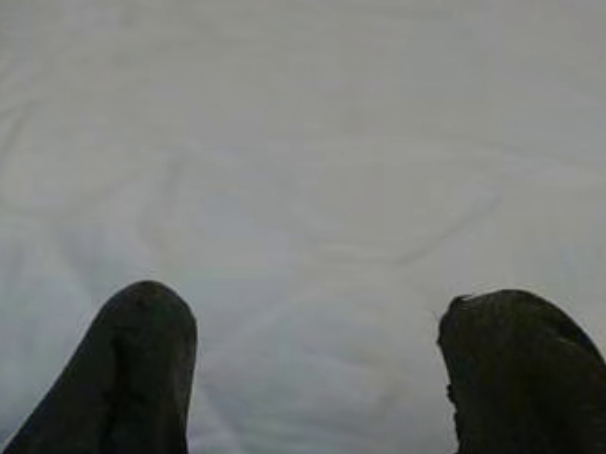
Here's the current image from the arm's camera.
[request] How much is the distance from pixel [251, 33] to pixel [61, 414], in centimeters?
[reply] Somewhere around 52.5cm.
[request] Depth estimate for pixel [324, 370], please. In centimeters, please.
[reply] Estimated at 36.5cm.
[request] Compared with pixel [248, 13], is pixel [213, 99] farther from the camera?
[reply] nope
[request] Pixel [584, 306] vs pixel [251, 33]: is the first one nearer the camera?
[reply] yep
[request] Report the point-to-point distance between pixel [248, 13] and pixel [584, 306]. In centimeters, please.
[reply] Approximately 35.4cm.
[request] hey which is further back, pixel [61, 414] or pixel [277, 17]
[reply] That would be pixel [277, 17].
